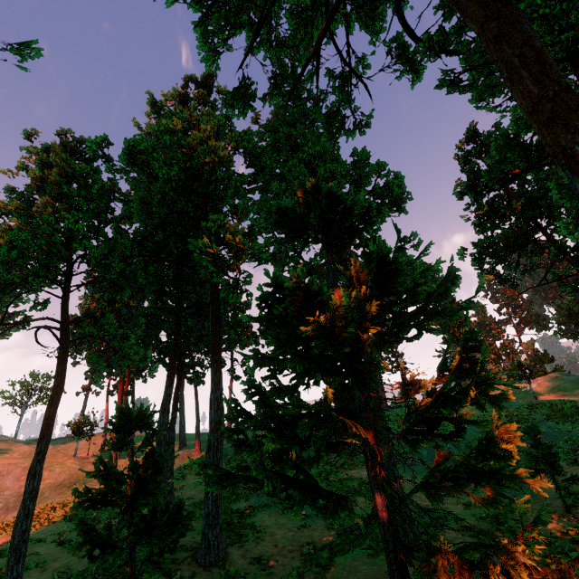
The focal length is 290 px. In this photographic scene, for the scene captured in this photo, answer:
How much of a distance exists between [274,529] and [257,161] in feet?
62.0

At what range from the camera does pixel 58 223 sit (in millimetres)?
14625

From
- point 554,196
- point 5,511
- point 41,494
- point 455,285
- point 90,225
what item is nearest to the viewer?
point 455,285

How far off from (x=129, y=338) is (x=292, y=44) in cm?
1644

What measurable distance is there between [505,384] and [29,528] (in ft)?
59.2

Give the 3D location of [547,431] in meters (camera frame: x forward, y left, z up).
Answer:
(22.00, -19.63, -10.76)

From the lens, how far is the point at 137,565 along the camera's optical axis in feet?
35.3

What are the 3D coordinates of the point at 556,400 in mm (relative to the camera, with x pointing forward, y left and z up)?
(27734, -25611, -10617)

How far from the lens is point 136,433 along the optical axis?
57062mm

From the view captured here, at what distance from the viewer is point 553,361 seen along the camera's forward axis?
171ft

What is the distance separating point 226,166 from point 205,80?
1144 cm

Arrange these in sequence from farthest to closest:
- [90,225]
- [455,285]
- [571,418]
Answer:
[571,418] > [90,225] > [455,285]

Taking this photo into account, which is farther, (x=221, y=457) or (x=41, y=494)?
(x=41, y=494)

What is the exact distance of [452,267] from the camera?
234 inches

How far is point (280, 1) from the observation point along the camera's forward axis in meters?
12.7

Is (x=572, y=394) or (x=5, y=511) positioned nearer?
(x=5, y=511)

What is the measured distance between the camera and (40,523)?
22656 mm

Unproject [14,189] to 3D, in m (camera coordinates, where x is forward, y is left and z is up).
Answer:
(15.30, 14.52, 5.28)

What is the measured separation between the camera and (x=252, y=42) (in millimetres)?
10117

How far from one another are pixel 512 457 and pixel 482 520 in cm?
1011

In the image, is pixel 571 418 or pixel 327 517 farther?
pixel 571 418

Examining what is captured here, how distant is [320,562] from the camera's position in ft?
35.1

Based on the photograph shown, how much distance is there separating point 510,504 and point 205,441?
1623 inches
